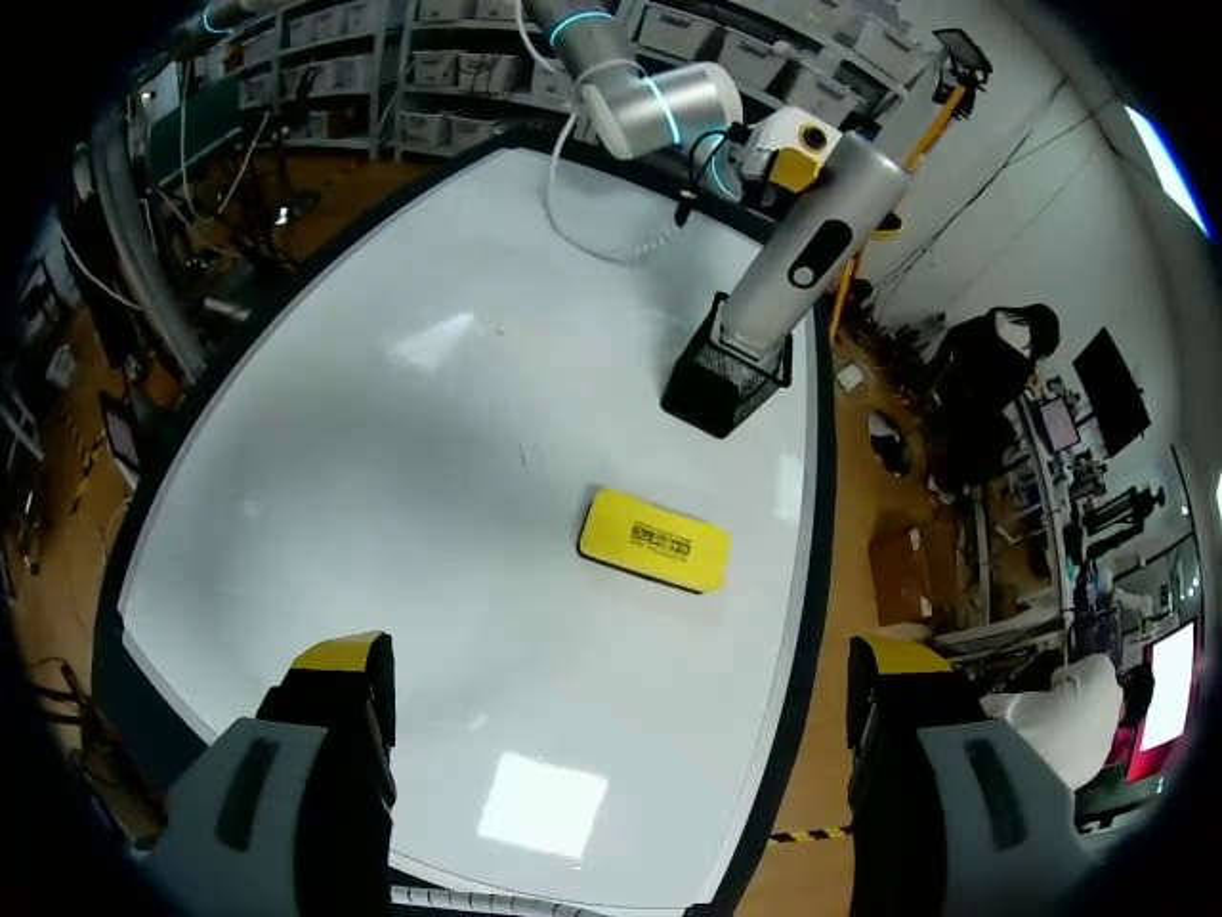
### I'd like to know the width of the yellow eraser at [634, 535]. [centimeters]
5 cm

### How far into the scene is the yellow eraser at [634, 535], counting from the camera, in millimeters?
282 mm

